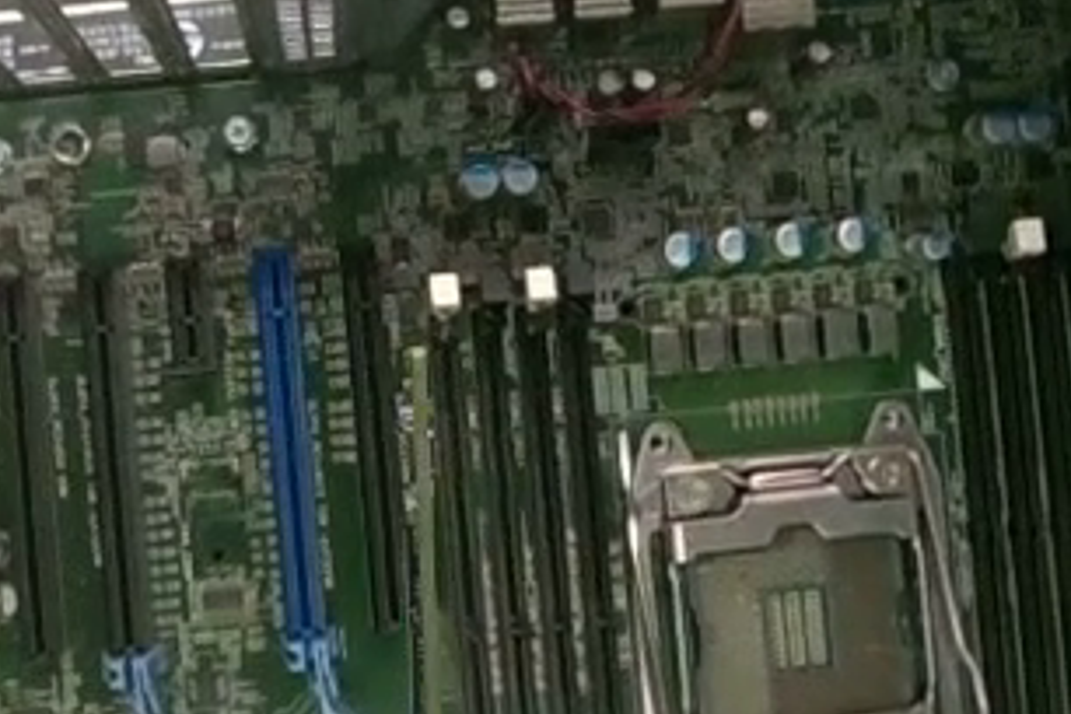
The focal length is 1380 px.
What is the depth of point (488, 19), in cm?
32.8
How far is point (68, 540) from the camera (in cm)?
32.4
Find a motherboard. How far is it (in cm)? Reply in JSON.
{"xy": [764, 537], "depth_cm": 32.0}
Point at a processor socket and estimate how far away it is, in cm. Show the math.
Location: (810, 677)
Edges: (641, 645), (957, 603)
Size in pixels = √((957 − 641)² + (645 − 603)²) = 319 px
Real size ≈ 7.6 cm
Distance from the camera = focal length × real size ÷ size in pixels = 1380 × 7.6 ÷ 319 = 32.9 cm
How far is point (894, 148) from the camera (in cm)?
33.2
